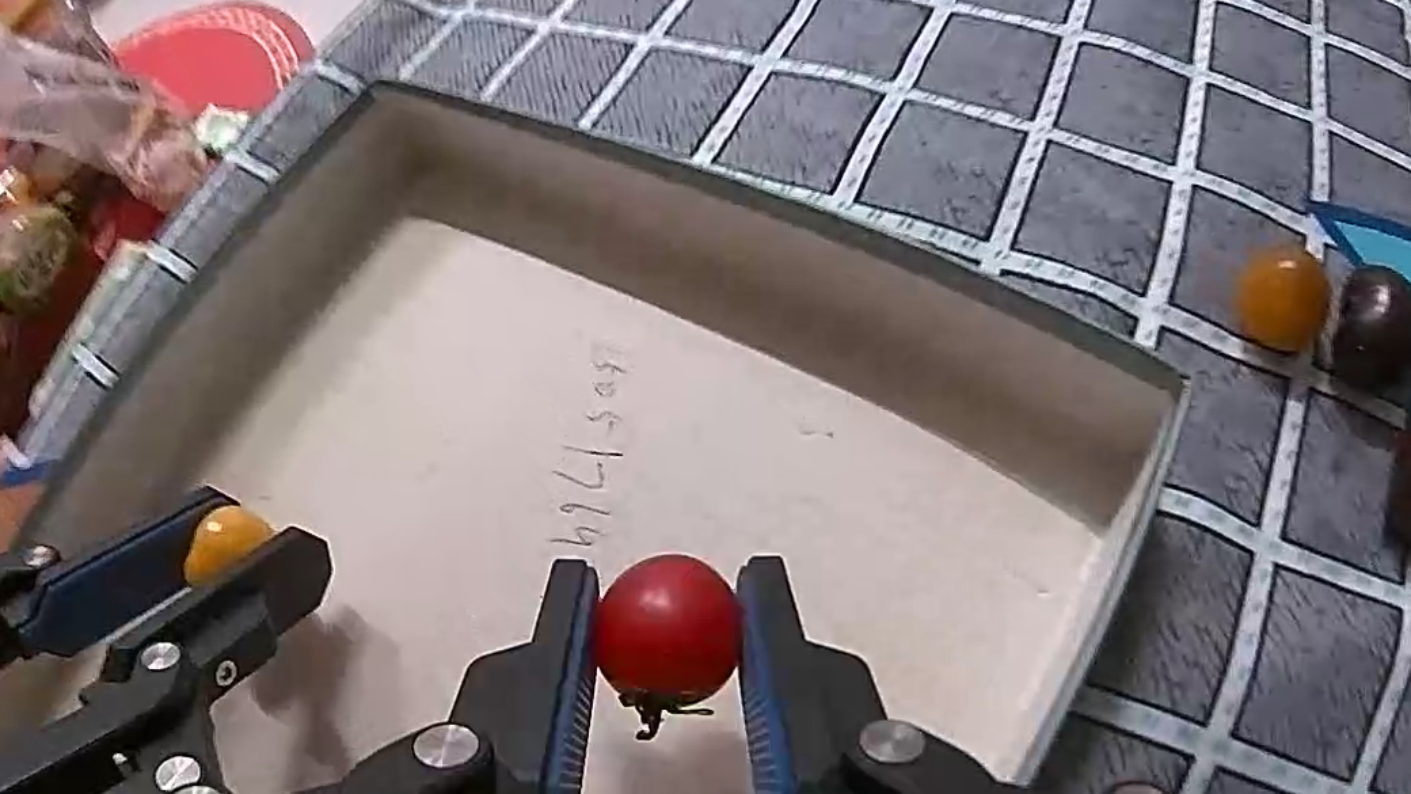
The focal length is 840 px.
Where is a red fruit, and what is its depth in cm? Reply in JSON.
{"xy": [669, 627], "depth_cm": 10.3}
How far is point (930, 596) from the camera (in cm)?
14.6
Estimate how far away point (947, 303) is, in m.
0.145
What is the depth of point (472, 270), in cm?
20.8
